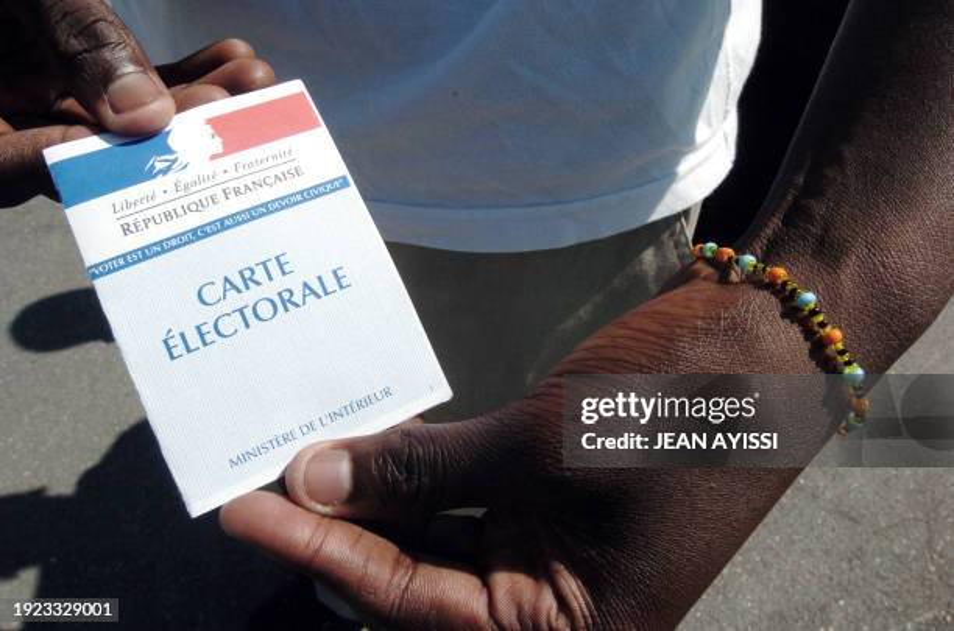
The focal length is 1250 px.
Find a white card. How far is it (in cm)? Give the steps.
Pixel: (245, 290)
Edge pixels: (164, 131), (323, 437)
Size in the image = sqrt((323 - 164)^2 + (437 - 131)^2) = 345 px
True size: about 9.5 cm
Depth = focal length * true size / size in the image = 1250 * 9.5 / 345 = 34.4 cm
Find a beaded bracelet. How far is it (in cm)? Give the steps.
Pixel: (806, 321)
Edge pixels: (714, 243), (867, 412)
Size in the image = sqrt((867 - 714)^2 + (412 - 243)^2) = 228 px
True size: about 6.1 cm
Depth = focal length * true size / size in the image = 1250 * 6.1 / 228 = 33.4 cm
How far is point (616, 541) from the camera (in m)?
0.33
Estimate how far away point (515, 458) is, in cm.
32.9
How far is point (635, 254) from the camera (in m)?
0.41
